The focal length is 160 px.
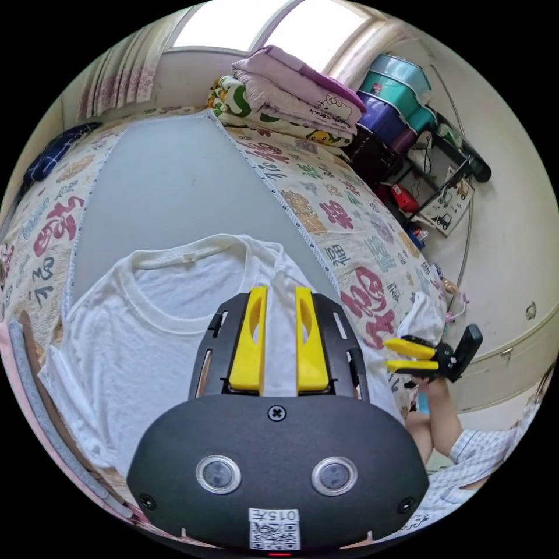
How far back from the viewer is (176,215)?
0.860 feet

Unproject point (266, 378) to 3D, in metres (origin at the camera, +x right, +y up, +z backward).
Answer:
(-0.019, -0.132, -0.209)

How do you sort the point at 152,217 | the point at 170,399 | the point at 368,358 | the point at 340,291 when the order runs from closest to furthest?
1. the point at 170,399
2. the point at 152,217
3. the point at 368,358
4. the point at 340,291

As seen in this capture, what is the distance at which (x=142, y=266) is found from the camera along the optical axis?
0.200 meters

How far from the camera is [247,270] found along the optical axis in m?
0.272

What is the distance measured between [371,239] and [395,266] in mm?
149

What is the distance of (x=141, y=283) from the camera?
0.191 metres

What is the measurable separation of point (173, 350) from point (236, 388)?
0.567 ft

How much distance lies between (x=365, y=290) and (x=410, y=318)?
0.643ft

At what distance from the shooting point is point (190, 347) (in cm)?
18.8

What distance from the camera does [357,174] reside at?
125.9 cm

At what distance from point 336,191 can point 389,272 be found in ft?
1.313

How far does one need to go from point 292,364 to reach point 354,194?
825 millimetres

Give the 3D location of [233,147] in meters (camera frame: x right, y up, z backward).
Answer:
(-0.174, 0.510, -0.463)

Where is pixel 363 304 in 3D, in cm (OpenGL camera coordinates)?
(21.1, -5.0, -38.5)

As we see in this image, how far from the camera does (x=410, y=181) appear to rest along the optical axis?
4.499 ft

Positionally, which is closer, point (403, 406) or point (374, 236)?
point (403, 406)

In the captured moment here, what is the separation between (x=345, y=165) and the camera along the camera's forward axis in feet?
3.090

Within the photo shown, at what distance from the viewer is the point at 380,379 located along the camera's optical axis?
0.287m

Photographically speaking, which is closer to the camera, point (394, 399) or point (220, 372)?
point (220, 372)

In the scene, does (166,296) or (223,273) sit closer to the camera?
(166,296)

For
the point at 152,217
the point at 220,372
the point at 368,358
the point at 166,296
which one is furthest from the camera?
the point at 368,358

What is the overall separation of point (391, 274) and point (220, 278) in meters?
0.565
